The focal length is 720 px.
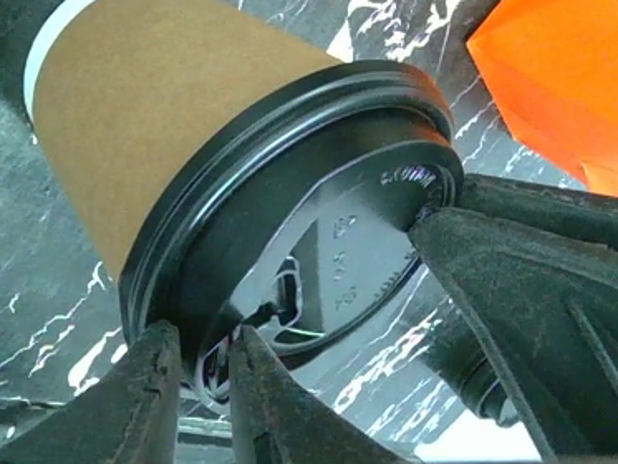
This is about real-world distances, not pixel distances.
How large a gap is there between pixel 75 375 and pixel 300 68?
19.6 centimetres

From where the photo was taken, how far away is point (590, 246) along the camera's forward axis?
0.155 m

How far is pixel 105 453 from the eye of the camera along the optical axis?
0.256ft

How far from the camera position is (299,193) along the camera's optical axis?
0.430 ft

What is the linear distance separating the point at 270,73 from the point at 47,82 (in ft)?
0.225

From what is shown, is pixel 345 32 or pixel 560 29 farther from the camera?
pixel 560 29

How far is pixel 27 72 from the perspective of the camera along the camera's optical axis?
0.622 feet

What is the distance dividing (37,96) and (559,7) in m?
0.220

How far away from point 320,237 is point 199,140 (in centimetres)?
3.2

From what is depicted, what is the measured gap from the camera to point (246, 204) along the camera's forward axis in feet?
0.431

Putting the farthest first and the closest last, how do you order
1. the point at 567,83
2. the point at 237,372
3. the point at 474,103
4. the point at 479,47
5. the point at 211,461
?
the point at 211,461, the point at 474,103, the point at 479,47, the point at 567,83, the point at 237,372

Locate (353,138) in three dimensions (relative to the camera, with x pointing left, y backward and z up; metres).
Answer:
(-0.008, -0.137, 0.017)

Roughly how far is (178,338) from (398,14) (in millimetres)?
191

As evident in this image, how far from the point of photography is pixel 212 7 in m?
0.177

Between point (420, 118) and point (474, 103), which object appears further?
point (474, 103)

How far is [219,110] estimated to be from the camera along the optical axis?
0.140 m

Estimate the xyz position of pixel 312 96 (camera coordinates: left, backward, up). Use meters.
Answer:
(0.000, -0.134, 0.025)

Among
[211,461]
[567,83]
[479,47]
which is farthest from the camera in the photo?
[211,461]

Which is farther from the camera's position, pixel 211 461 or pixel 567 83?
pixel 211 461

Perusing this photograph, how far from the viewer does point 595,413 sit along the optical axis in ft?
0.530

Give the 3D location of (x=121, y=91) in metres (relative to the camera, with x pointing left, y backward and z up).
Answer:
(0.042, -0.157, 0.031)

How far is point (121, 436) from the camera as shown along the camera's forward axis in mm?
84

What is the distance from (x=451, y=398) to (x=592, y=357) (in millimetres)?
549
